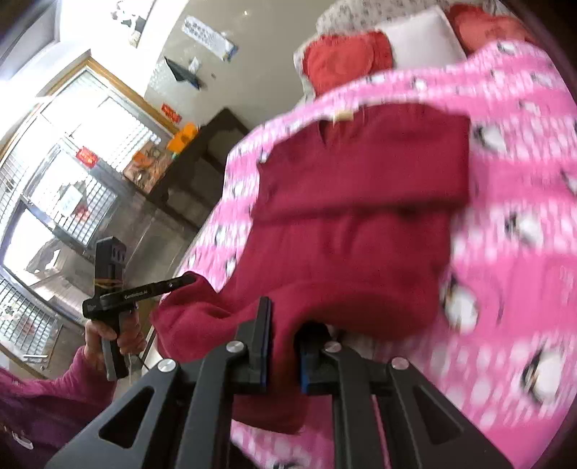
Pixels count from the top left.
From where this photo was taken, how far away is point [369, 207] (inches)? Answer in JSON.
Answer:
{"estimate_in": 9.3}
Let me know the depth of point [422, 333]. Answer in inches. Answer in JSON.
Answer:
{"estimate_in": 5.5}
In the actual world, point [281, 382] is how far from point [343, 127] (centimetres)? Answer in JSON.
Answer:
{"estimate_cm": 37.1}
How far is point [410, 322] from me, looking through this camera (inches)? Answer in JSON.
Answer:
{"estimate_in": 5.2}
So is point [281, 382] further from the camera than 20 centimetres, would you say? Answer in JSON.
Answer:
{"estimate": false}
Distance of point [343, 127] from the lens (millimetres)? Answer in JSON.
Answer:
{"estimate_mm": 323}
